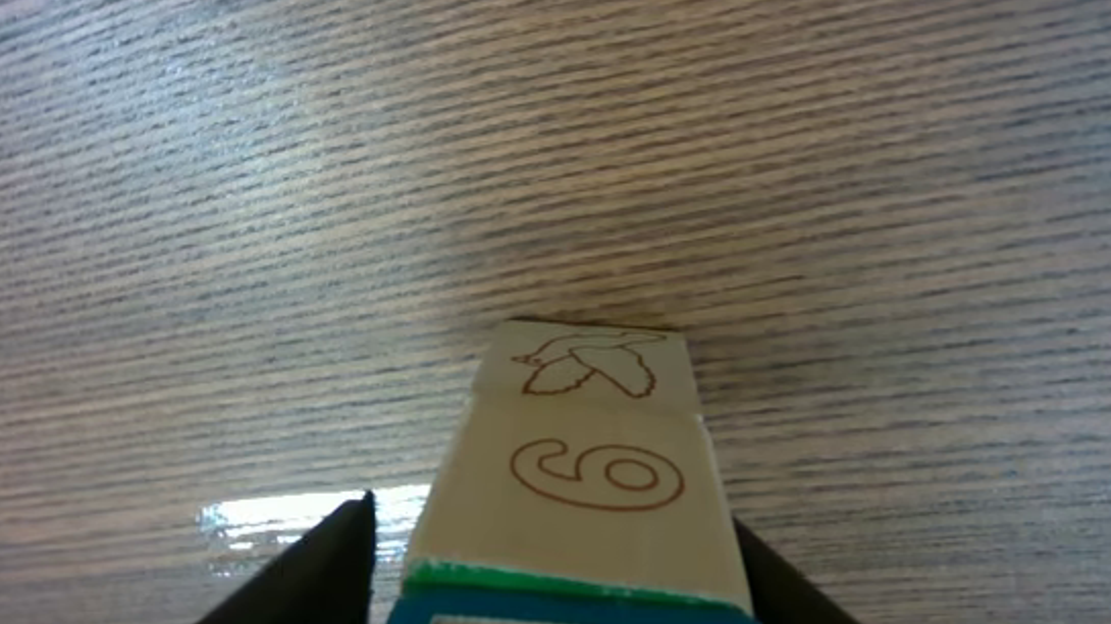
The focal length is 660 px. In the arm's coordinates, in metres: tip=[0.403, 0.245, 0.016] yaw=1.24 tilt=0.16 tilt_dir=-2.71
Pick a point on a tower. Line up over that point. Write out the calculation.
Tower: at (592, 474)
Spot straight below the gripper: (548, 440)
Error right in the image ≈ 0.009 m
Error up in the image ≈ 0.018 m (as if seen from straight overhead; perspective puts the point's pixel below the landing spot)
Image right, in the arm's axes = (cos(yaw), sin(yaw)) = (cos(1.24), sin(1.24)) = (0.325, 0.946)
Image up, in the arm's axes = (-sin(yaw), cos(yaw)) = (-0.946, 0.325)
Move = error right · image right + error up · image up = 0.009 · (0.325, 0.946) + 0.018 · (-0.946, 0.325) = (-0.014, 0.014) m
Goal = tip + move = (0.403, 0.245) + (-0.014, 0.014) = (0.389, 0.259) m
Distance to move = √((-0.014)² + 0.014²) = 0.01980 m
Already lined up (within 0.02 m)? 0.01980 < 0.02, so yes
